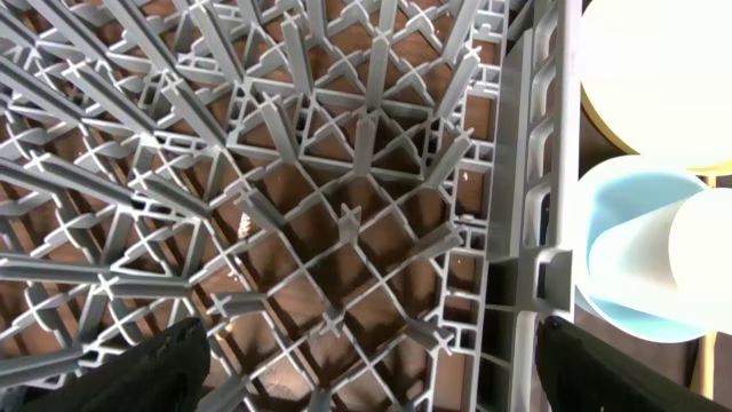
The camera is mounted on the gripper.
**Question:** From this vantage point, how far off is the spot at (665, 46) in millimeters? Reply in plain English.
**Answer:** Depth: 320 mm.

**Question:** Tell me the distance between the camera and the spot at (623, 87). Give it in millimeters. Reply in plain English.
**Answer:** Looks like 309 mm.

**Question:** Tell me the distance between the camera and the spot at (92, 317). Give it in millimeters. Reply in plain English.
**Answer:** Its depth is about 245 mm.

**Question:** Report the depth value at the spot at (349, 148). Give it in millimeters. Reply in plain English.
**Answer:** Estimated at 278 mm.

